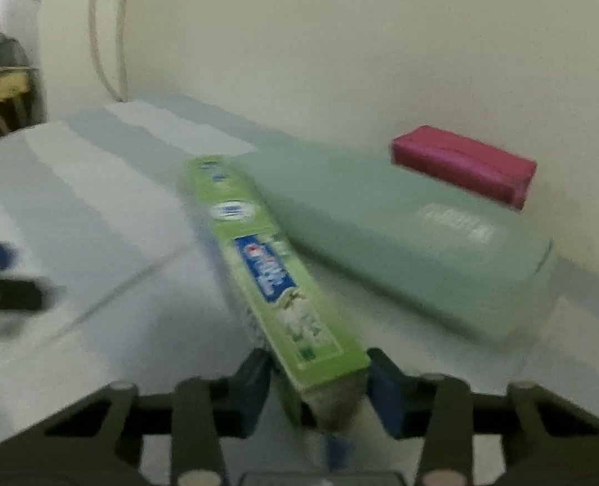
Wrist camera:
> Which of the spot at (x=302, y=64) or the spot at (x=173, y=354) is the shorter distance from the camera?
The spot at (x=173, y=354)
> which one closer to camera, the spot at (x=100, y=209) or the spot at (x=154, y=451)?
The spot at (x=154, y=451)
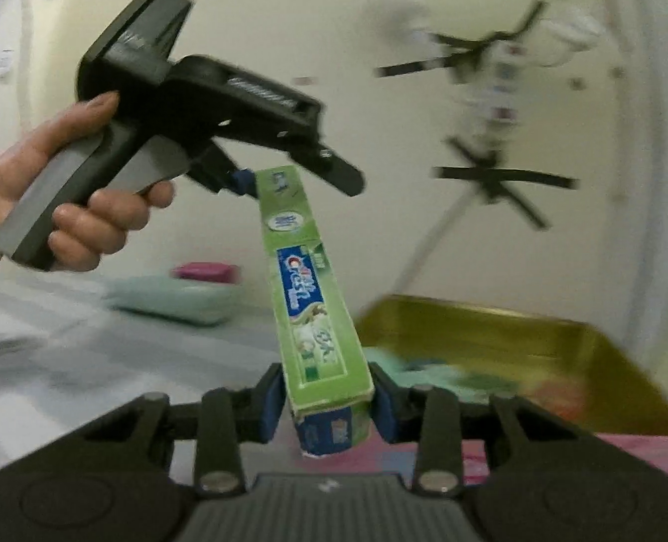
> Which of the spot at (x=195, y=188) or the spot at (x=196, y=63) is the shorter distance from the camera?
The spot at (x=196, y=63)
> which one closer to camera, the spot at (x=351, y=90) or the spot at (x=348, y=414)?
The spot at (x=348, y=414)
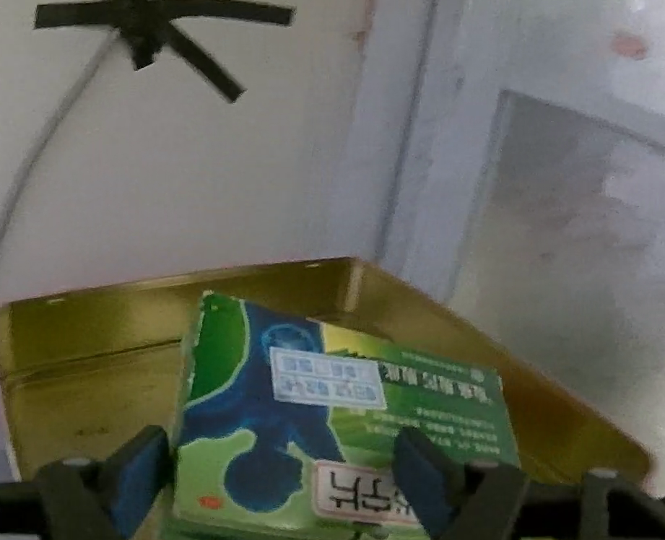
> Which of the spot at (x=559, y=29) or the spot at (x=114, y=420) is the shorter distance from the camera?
The spot at (x=114, y=420)
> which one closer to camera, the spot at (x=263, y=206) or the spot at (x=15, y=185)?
The spot at (x=15, y=185)
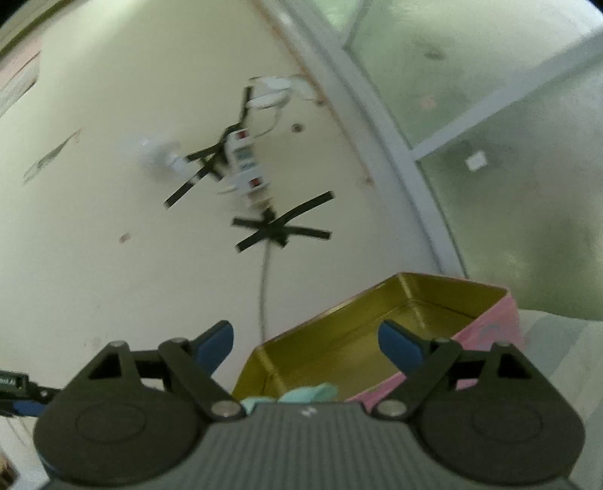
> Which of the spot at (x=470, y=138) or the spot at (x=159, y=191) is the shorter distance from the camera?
The spot at (x=470, y=138)
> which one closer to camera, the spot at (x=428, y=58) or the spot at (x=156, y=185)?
The spot at (x=428, y=58)
